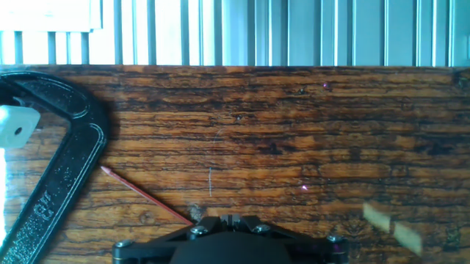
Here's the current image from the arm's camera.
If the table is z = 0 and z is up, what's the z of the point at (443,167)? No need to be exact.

0 mm

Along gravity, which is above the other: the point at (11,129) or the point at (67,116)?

the point at (11,129)

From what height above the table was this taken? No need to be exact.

401 mm

